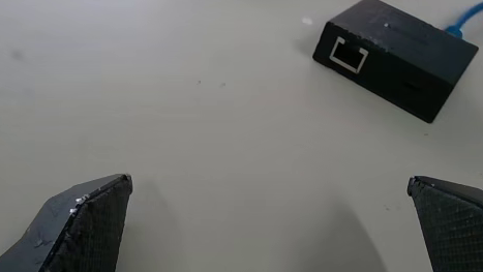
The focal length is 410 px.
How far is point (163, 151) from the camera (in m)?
0.12
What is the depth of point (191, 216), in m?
0.11
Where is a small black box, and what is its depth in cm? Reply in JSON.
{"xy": [406, 61], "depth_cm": 15.6}
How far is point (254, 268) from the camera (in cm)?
10.4
